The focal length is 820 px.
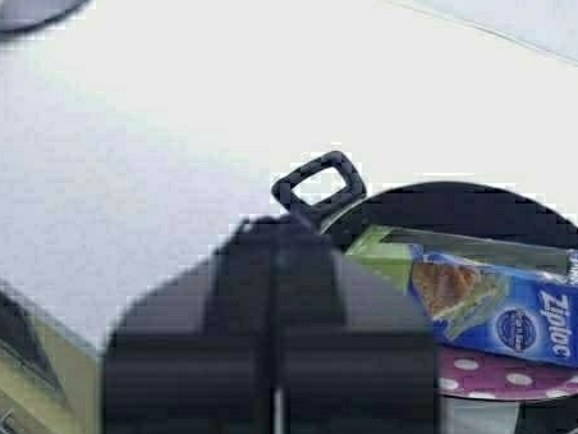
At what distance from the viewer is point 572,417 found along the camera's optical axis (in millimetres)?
555

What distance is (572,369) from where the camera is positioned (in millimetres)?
549

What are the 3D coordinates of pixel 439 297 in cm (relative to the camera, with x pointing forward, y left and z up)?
(58.6, -10.7, -5.8)

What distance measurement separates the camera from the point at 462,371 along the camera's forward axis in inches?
21.98

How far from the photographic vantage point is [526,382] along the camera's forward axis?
1.777 feet

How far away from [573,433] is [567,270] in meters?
0.118

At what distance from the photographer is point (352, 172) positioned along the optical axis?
2.195 feet

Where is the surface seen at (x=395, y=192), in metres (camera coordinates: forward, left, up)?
(0.651, -0.085, 0.019)

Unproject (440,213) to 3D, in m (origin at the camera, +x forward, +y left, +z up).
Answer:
(0.666, -0.123, 0.003)

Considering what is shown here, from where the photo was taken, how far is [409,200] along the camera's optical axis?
657 millimetres

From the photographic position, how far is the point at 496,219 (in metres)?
0.654

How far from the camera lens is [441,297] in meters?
0.585

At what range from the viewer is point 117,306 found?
680mm
